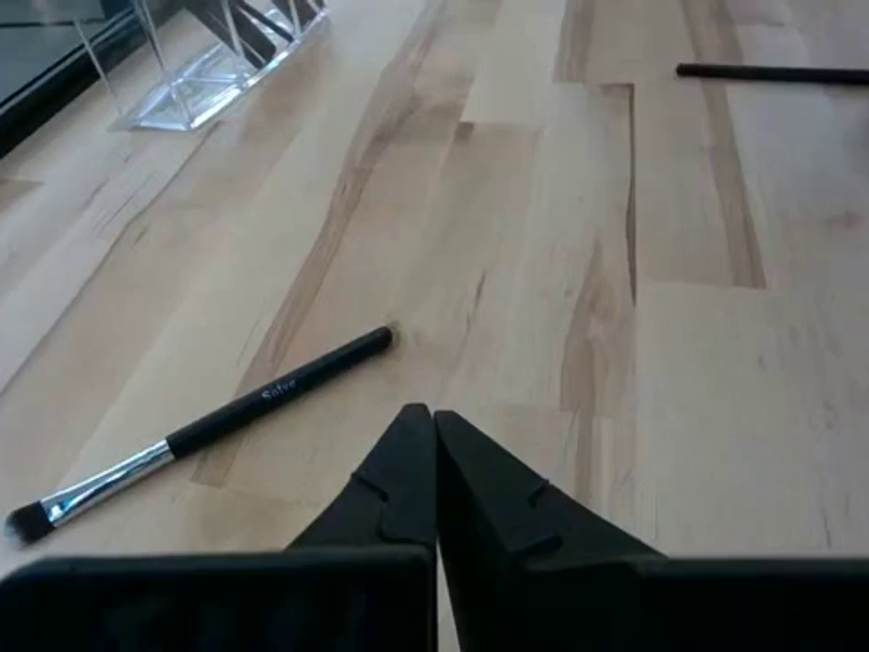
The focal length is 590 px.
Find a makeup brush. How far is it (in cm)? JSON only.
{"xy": [31, 522], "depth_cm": 17.6}
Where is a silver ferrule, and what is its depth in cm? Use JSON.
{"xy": [64, 504], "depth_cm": 18.0}
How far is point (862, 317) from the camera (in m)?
0.192
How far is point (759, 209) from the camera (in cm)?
23.4
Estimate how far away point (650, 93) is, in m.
0.304
